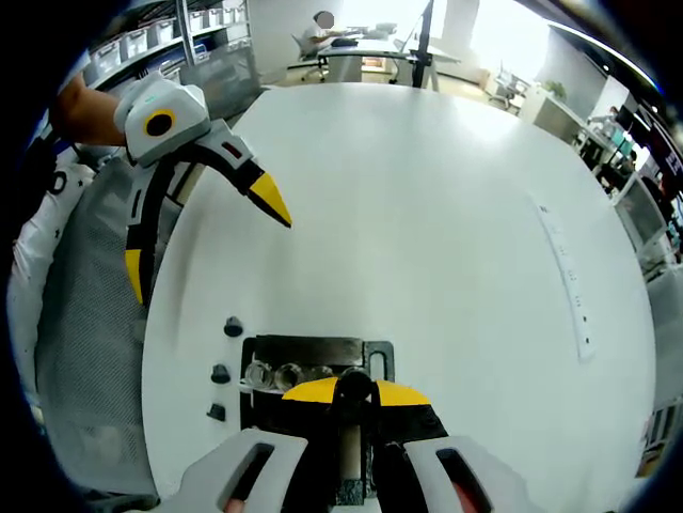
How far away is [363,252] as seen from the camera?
0.783 ft

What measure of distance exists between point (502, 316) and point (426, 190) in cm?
18.8

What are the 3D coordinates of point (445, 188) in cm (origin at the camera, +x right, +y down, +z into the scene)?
(13.3, -11.9, 28.7)

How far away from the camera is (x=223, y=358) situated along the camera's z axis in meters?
0.186

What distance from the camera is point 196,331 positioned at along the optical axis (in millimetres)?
196

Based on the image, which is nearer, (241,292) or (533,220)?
(241,292)

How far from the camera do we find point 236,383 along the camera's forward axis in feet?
0.580

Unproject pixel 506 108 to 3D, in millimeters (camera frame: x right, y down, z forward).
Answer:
(2603, -2769, 2382)

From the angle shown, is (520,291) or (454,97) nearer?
(520,291)

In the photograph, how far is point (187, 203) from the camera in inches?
10.80

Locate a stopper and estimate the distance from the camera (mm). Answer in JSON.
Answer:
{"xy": [354, 388], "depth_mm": 105}

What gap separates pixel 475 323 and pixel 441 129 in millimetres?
381

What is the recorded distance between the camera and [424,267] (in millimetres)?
233

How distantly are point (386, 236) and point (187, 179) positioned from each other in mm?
1798

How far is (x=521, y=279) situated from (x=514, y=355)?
0.098m

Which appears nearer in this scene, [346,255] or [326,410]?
[326,410]

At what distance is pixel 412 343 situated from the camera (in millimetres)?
199

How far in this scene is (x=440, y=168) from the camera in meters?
0.307
